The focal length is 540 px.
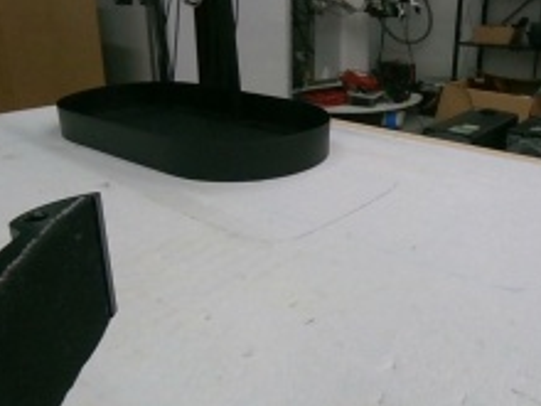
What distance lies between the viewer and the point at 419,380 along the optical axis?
0.624ft

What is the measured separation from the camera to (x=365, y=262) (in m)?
0.274

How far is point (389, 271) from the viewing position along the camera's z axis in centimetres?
26.2

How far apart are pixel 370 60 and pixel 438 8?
0.552 metres

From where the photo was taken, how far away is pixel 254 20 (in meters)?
2.416

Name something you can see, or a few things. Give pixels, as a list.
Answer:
- tray (197, 129)

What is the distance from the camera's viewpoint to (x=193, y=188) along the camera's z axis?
0.383 meters

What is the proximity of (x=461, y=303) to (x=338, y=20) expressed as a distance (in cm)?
330.1

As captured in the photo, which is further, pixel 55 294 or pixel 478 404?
pixel 478 404

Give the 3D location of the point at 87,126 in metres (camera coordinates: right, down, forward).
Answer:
(-0.158, -0.066, 0.474)

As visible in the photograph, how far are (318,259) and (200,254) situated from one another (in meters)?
0.063

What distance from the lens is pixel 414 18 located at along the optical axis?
3.511m

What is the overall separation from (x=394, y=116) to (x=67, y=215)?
329.6 cm

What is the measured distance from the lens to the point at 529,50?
9.855 ft

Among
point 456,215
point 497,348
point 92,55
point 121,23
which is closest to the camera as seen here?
point 497,348

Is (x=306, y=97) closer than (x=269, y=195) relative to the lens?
No

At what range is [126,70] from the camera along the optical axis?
2.582 meters

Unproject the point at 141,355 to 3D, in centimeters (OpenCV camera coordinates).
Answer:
(-4.9, 5.9, 21.1)
